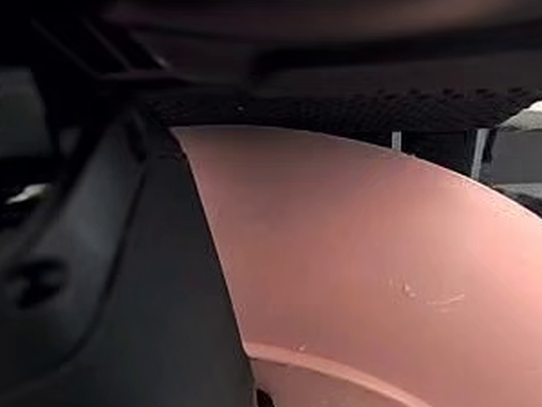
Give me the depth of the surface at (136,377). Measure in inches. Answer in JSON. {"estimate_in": 2.4}
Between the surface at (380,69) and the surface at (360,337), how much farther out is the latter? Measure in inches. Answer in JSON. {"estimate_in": 1.2}
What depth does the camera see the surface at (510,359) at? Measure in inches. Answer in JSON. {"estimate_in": 3.9}
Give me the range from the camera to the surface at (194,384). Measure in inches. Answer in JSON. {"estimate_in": 2.8}
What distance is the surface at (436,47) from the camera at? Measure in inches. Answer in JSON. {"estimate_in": 2.3}
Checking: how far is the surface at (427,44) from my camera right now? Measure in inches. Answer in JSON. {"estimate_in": 2.3}
